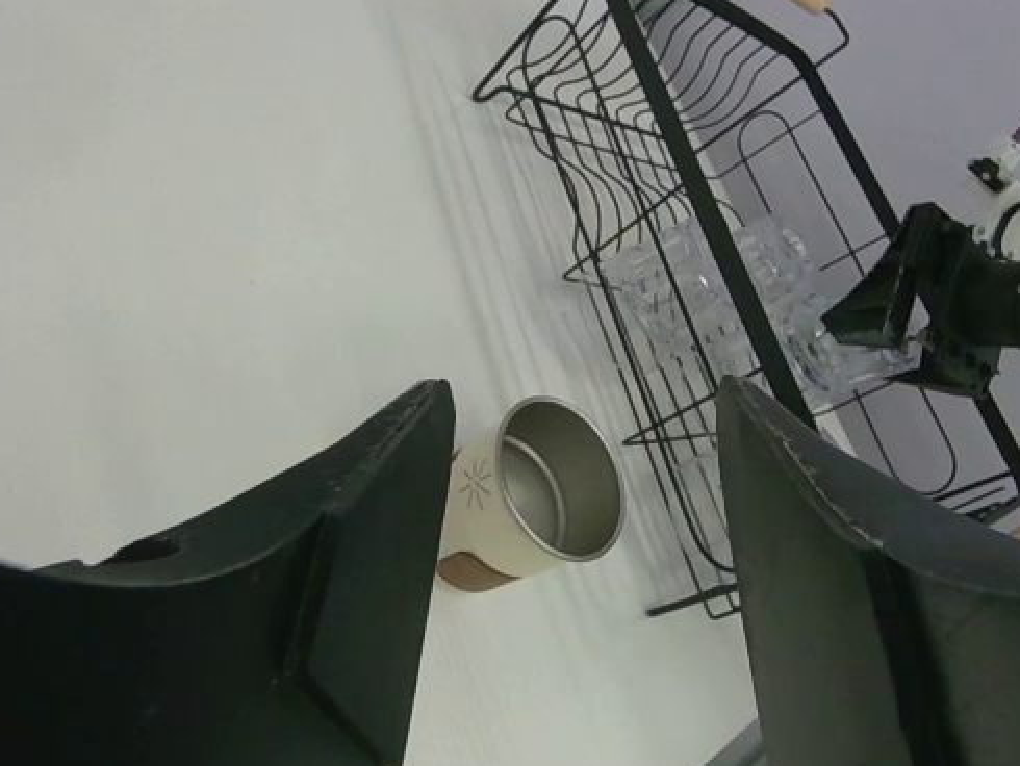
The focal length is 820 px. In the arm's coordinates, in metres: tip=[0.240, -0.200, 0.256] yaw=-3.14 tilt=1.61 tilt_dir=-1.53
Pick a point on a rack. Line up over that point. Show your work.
Rack: at (660, 96)
Going straight down, the gripper lands at: (120, 699)
Error right in the image ~ 0.130 m
Error up in the image ~ 0.325 m
Image right, in the arm's axes = (cos(yaw), sin(yaw)) = (cos(-3.14), sin(-3.14)) = (-1.000, -0.002)
Image up, in the arm's axes = (-sin(yaw), cos(yaw)) = (0.002, -1.000)
Move = error right * image right + error up * image up = 0.130 * (-1.000, -0.002) + 0.325 * (0.002, -1.000) = (-0.129, -0.325) m
Target = tip + move = (0.240, -0.200) + (-0.129, -0.325) = (0.111, -0.525) m
Length of the move = sqrt((-0.129)**2 + (-0.325)**2) = 0.350 m
Lined up to begin with (within 0.02 m)? 0.350 >= 0.02, so no
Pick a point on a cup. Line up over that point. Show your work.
Cup: at (504, 523)
Going straight down, the gripper lands at: (120, 699)
Error right in the image ~ 0.105 m
Error up in the image ~ 0.076 m
Image right, in the arm's axes = (cos(yaw), sin(yaw)) = (cos(-3.14), sin(-3.14)) = (-1.000, -0.002)
Image up, in the arm's axes = (-sin(yaw), cos(yaw)) = (0.002, -1.000)
Move = error right * image right + error up * image up = 0.105 * (-1.000, -0.002) + 0.076 * (0.002, -1.000) = (-0.105, -0.076) m
Target = tip + move = (0.240, -0.200) + (-0.105, -0.076) = (0.135, -0.276) m
Length of the move = sqrt((-0.105)**2 + (-0.076)**2) = 0.130 m
Lined up to begin with (within 0.02 m)? 0.130 >= 0.02, so no
